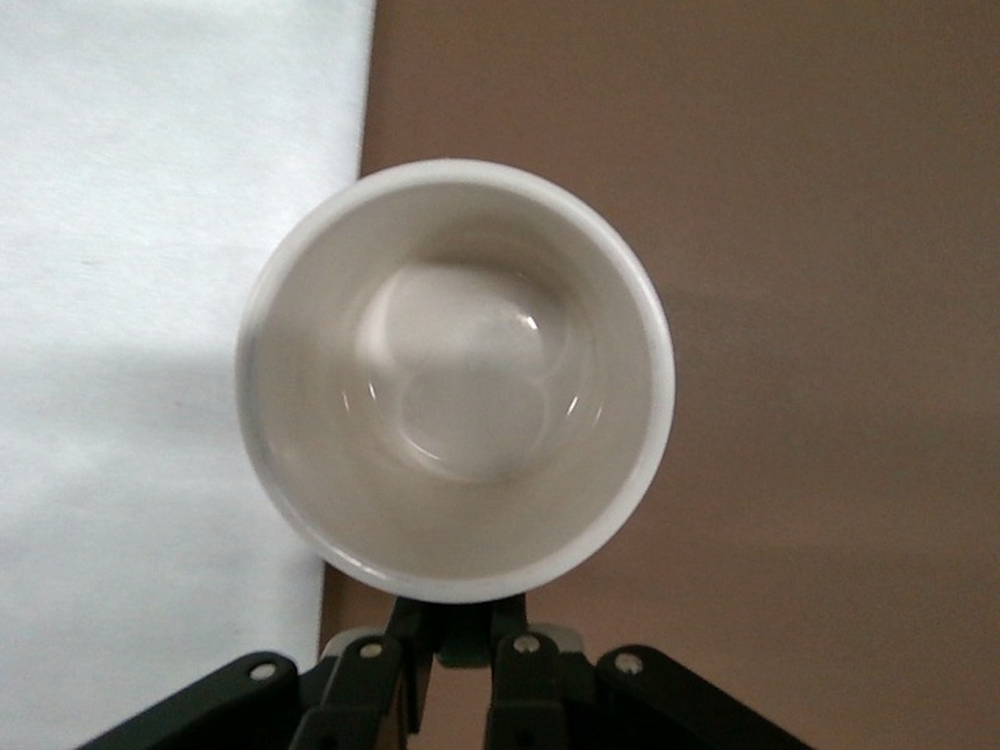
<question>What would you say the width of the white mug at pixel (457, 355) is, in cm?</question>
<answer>It's about 9.4 cm across.</answer>
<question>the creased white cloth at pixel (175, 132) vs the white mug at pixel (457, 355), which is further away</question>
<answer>The creased white cloth is the more distant one.</answer>
